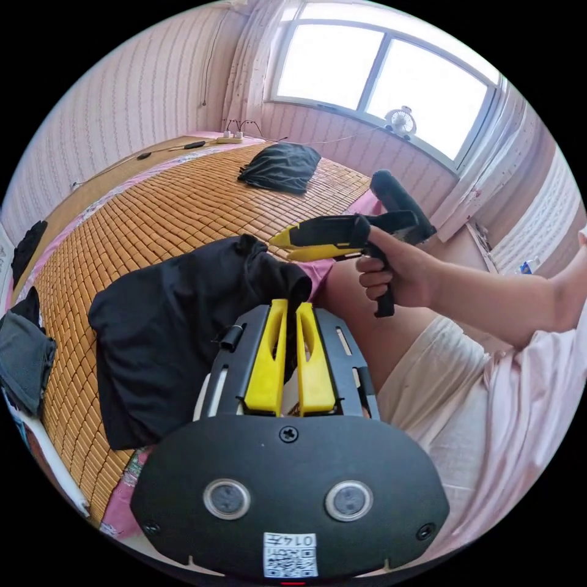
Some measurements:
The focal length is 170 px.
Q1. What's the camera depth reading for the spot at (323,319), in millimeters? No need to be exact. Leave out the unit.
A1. 102

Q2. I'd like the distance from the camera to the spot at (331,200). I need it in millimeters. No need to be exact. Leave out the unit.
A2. 502

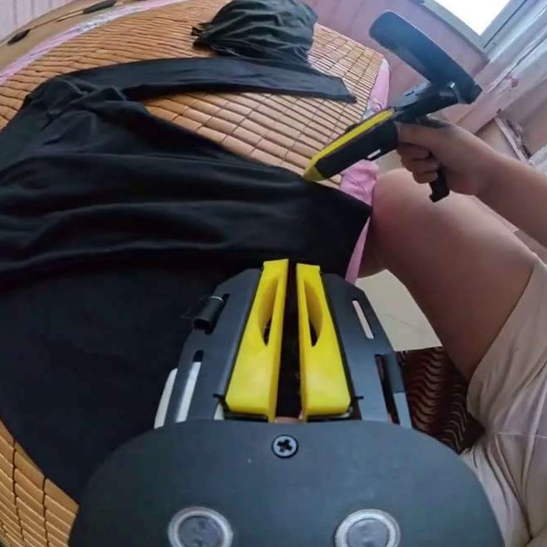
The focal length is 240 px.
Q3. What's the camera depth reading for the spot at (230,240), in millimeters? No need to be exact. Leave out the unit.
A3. 186

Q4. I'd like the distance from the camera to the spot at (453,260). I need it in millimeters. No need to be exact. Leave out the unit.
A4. 222

